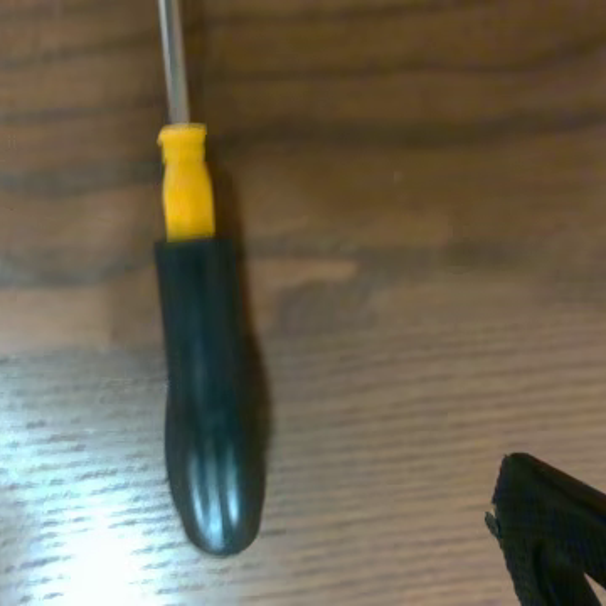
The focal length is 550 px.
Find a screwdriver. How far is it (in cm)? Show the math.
Pixel: (211, 406)
Endpoints: (159, 281), (237, 273)
Apparent size = √((237 - 159)² + (281 - 273)²) = 78 px
Real size ≈ 1.8 cm
Distance = focal length × real size / apparent size = 550 × 1.8 / 78 = 12.7 cm
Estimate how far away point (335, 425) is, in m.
0.14
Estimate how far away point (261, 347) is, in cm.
13.7
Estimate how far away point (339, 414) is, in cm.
14.1
